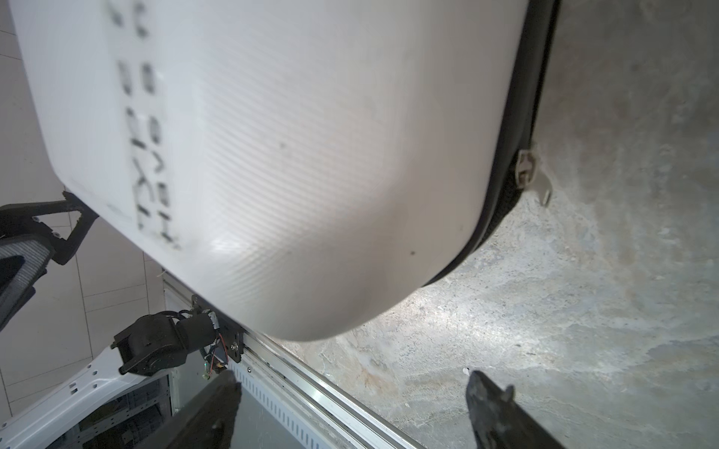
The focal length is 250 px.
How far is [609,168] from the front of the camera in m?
0.161

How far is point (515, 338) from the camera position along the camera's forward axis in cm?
20.5

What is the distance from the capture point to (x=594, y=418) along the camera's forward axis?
181mm

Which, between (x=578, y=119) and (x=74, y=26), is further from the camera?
(x=578, y=119)

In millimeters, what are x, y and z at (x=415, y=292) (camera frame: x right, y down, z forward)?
(70, 49, 254)

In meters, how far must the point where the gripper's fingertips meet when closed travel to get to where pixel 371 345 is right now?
0.215

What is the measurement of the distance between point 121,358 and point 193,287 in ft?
1.666

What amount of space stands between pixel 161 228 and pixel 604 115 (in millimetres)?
242

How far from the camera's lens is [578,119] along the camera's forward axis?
0.166 meters

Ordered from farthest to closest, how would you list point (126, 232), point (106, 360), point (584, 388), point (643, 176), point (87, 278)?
1. point (87, 278)
2. point (106, 360)
3. point (584, 388)
4. point (643, 176)
5. point (126, 232)

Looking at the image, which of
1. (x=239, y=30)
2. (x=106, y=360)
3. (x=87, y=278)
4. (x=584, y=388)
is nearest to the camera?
(x=239, y=30)

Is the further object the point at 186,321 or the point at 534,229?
the point at 186,321

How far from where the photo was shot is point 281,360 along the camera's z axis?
411 millimetres

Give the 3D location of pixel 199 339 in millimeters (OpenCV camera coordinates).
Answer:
(-284, 178, 489)

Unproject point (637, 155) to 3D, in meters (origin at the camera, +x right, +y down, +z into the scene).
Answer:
(0.177, -0.049, 0.153)

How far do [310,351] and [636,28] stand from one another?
16.09 inches

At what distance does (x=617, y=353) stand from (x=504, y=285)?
7.5cm

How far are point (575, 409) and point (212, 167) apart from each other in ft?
0.901

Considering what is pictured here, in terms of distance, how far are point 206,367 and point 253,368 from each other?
0.136 meters

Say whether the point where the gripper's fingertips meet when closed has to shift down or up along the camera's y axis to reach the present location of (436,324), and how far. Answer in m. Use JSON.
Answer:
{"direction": "down", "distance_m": 0.026}

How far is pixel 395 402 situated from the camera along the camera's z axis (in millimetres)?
286

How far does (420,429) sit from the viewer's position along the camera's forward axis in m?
0.271

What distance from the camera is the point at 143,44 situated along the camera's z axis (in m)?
0.051

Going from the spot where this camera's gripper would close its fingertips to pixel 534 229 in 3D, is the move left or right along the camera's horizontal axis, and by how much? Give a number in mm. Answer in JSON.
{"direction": "right", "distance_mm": 142}

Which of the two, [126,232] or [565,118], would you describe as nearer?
[126,232]

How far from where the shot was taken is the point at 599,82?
0.159 meters

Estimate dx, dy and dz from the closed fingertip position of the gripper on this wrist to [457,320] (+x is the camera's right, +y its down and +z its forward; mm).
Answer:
(104, 18, 137)
